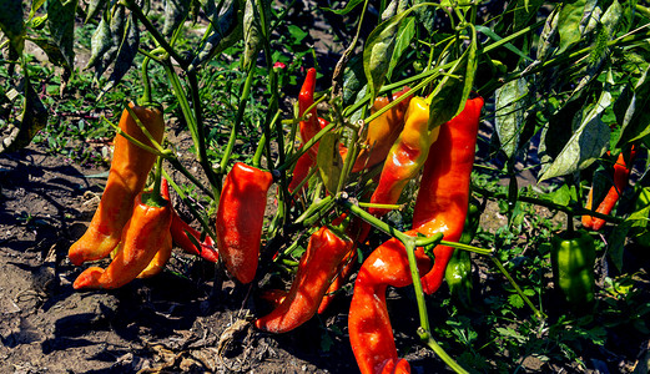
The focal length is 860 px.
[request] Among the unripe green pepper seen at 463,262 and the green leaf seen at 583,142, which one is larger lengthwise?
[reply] The unripe green pepper
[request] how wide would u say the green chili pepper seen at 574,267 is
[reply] 0.043 m
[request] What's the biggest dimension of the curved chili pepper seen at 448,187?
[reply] 0.156 m
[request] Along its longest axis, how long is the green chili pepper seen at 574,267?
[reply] 0.077 m
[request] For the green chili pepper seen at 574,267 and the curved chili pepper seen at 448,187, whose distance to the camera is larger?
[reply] The green chili pepper
